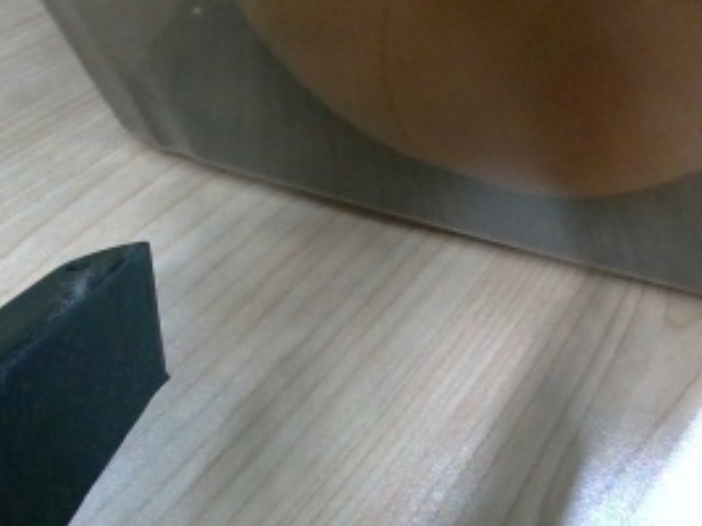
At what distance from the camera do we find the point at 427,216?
0.446 ft

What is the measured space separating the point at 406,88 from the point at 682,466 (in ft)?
0.318

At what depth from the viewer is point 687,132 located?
0.301 feet

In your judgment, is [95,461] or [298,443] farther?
[298,443]

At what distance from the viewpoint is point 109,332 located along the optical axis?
0.254 feet

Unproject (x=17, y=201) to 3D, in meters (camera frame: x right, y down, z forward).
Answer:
(-0.080, -0.015, 0.140)

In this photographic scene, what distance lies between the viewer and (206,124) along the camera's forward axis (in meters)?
0.132

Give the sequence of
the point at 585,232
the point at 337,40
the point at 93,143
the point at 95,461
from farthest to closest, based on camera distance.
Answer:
the point at 93,143, the point at 585,232, the point at 337,40, the point at 95,461

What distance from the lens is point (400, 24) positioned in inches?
3.62

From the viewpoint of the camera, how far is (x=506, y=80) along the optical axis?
0.095 meters

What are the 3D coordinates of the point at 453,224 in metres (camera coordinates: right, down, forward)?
(0.025, -0.009, 0.136)

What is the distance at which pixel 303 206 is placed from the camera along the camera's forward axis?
5.61 inches

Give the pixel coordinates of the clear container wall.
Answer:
(458, 156)

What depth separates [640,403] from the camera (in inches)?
4.82

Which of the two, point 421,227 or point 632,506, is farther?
point 421,227

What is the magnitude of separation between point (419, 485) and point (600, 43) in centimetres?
8.7

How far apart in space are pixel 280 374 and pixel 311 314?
1.5cm

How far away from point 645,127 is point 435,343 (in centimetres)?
6.2
